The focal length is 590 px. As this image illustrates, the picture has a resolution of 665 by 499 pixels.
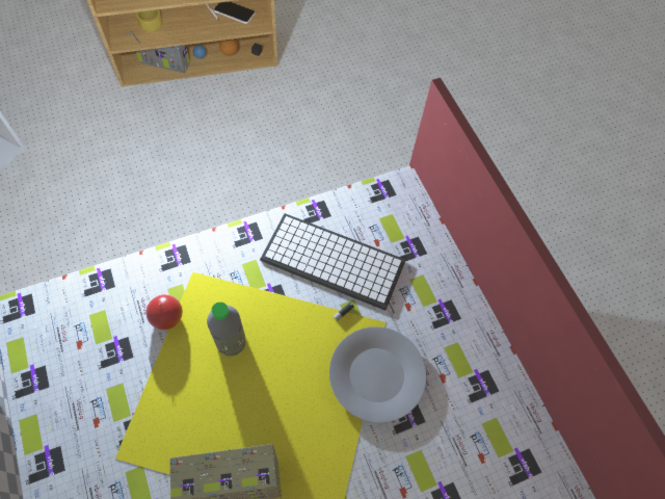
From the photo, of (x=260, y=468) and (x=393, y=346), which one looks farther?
(x=393, y=346)

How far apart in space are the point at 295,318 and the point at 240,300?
0.13 meters

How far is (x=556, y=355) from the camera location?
1096 millimetres

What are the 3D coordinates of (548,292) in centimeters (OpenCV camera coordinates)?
(38.4, 7.7, 105.3)

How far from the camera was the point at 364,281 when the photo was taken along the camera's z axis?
4.258ft

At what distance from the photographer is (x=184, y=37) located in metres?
2.35

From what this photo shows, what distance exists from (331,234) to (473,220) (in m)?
0.32

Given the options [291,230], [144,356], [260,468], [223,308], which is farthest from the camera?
[291,230]

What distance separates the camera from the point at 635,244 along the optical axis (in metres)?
2.22

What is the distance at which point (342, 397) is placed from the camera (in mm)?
1179

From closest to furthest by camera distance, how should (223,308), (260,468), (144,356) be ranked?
(260,468)
(223,308)
(144,356)

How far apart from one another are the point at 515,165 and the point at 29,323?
1839 millimetres

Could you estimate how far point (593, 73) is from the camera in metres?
2.61

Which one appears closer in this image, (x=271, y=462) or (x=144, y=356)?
(x=271, y=462)

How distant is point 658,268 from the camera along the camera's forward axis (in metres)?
2.18

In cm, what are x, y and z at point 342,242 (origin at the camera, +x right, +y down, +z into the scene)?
(2.2, -1.5, 133.9)

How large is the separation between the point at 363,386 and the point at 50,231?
148.3cm

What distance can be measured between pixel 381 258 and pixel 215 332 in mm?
417

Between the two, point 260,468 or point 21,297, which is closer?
point 260,468

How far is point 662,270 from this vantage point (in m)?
2.18

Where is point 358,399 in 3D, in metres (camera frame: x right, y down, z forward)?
(0.053, 0.301, 1.187)

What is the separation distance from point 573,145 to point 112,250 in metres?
1.85

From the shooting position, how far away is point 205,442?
1145 mm
